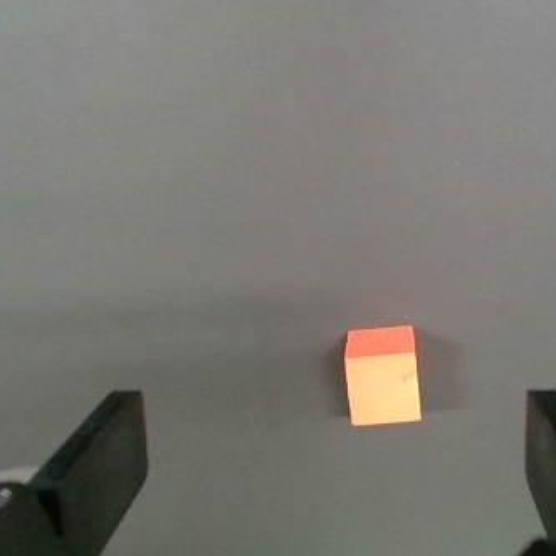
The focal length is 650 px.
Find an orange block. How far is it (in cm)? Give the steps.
Pixel: (382, 353)
Edges: (377, 328), (386, 421)
Apparent size = sqrt((386 - 377)**2 + (421 - 328)**2) = 93 px
Actual size ~ 8.0 cm
Depth = focal length * actual size / apparent size = 650 * 8.0 / 93 = 55.9 cm
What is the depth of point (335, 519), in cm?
63.5
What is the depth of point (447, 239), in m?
0.585
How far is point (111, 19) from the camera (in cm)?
56.3
